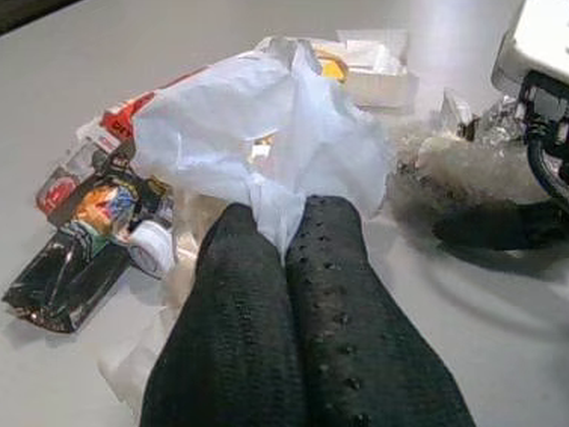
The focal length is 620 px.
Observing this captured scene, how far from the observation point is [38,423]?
251 millimetres

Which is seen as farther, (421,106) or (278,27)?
(278,27)

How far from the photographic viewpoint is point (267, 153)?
0.10m

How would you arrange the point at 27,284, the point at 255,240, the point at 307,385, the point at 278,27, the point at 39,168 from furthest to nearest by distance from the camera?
the point at 278,27
the point at 39,168
the point at 27,284
the point at 255,240
the point at 307,385

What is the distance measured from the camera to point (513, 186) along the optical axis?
0.31m

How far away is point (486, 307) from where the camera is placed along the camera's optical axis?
308 mm

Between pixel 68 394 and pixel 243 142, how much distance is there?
209 millimetres

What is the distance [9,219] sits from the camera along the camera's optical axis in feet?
1.27

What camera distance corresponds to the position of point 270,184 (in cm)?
9.3

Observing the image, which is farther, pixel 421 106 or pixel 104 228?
pixel 421 106

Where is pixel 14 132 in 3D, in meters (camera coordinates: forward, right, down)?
(0.513, -0.235, -0.071)

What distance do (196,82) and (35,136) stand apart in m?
0.45

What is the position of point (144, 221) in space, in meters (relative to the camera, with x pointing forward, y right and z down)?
(0.336, -0.078, 0.004)

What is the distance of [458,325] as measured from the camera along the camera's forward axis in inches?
11.73

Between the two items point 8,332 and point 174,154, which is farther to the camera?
point 8,332

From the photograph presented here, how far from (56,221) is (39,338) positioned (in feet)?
0.27

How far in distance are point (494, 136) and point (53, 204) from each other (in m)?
0.26

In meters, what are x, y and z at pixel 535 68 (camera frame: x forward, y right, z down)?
(0.250, 0.098, -0.057)

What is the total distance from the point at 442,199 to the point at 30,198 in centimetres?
26.9

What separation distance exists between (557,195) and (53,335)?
231mm

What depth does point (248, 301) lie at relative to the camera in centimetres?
6.9

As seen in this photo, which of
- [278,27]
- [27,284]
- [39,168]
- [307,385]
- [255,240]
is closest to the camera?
[307,385]

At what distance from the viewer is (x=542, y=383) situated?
26.7 cm
